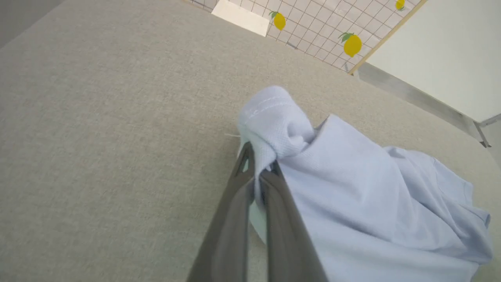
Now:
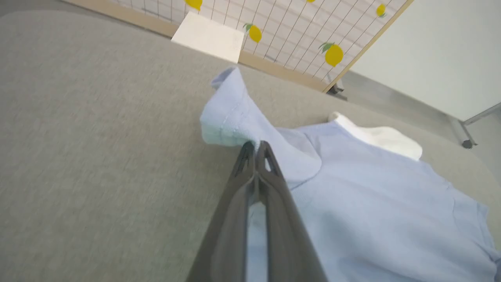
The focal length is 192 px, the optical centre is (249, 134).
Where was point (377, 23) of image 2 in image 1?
[395, 16]
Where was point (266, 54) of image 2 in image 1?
[288, 41]
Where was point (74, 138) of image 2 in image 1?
[160, 72]
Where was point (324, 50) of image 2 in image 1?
[343, 40]
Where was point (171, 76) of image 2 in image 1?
[221, 40]
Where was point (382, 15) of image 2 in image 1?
[401, 8]
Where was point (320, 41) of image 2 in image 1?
[340, 31]
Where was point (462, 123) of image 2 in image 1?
[477, 124]
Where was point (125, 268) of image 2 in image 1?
[199, 153]
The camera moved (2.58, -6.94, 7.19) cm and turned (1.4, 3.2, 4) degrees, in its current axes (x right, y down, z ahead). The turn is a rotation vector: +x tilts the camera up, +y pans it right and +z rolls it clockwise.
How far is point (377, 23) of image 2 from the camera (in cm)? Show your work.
Match in image 1: (395, 16)
Lens distortion: too large to triangulate
Depth by eye ≈ 65.9 cm
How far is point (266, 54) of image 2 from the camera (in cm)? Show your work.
Match in image 1: (288, 41)
Lens distortion: small
With the camera's turn undone = (288, 41) rotated by (-1.4, -3.2, -4) degrees = (270, 45)
Shift in y = 45 - 54 = -9 px, too small to triangulate
Depth by eye ≈ 80.9 cm
